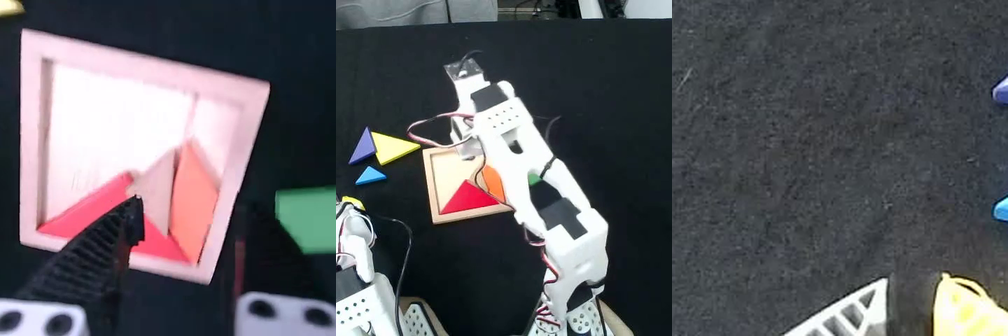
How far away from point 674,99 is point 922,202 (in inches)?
3.19

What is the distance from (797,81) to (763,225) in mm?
47

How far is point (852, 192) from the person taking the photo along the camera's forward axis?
193 millimetres

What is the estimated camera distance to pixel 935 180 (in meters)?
0.192

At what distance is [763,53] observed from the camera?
8.60 inches

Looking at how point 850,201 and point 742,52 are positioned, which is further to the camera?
point 742,52

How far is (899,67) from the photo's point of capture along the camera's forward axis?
8.30 inches

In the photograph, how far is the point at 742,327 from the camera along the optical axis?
0.180 metres

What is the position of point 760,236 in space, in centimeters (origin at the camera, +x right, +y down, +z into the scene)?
(-2.1, 1.8, 19.0)

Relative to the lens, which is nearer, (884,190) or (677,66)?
(884,190)

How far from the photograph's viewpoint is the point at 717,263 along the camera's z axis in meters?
0.189

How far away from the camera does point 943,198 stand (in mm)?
189

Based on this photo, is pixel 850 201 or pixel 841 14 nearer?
pixel 850 201

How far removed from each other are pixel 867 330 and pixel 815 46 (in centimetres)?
12.3

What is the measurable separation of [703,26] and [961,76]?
0.083m

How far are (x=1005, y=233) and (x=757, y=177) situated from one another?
2.79 inches

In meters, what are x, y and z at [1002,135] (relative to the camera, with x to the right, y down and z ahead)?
(0.047, -0.009, 0.196)

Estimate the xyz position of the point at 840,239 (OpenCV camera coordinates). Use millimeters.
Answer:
(0, 19, 187)

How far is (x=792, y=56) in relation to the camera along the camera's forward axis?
8.53 inches

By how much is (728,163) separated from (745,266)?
32 millimetres

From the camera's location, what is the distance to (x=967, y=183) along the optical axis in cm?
19.0
